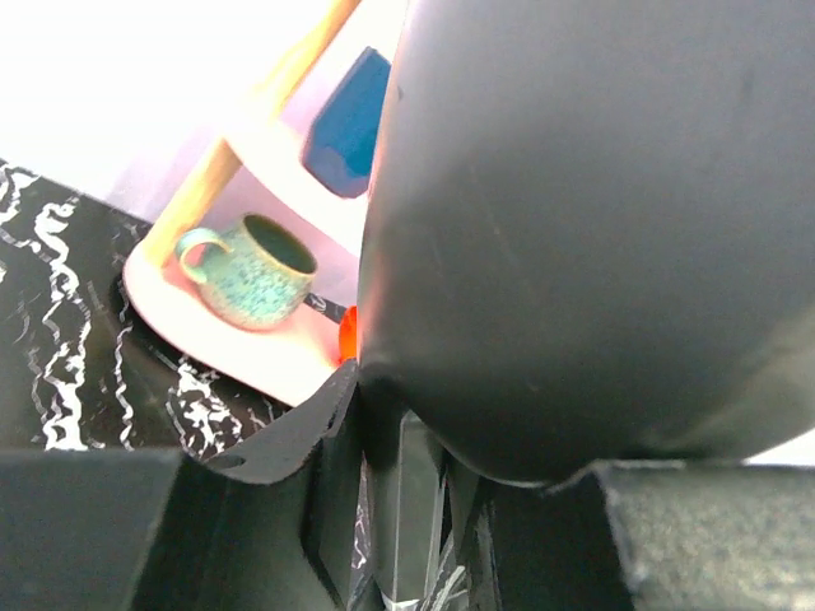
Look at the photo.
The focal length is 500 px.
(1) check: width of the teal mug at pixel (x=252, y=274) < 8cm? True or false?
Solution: false
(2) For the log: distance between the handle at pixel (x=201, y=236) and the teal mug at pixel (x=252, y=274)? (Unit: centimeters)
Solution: They're about 5.4cm apart.
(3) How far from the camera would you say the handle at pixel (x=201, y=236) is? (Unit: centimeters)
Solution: 42.4cm, roughly.
